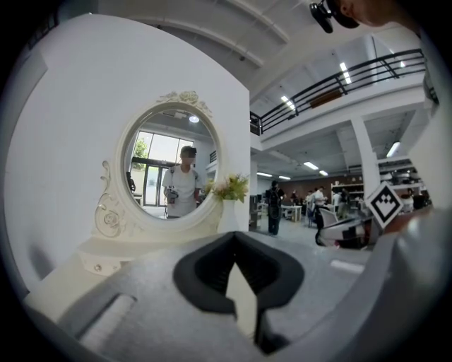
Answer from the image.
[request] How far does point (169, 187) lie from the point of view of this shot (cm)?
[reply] Approximately 51.6 centimeters.
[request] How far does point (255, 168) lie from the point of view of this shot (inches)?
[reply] Approximately 198.5 inches.
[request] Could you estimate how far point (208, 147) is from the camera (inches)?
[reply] Approximately 25.0 inches.
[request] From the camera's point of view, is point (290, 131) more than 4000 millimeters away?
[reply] No.
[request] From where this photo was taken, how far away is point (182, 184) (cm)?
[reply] Approximately 55.0 centimeters.
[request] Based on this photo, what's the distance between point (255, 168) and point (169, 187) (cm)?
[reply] Approximately 482.7 centimeters.
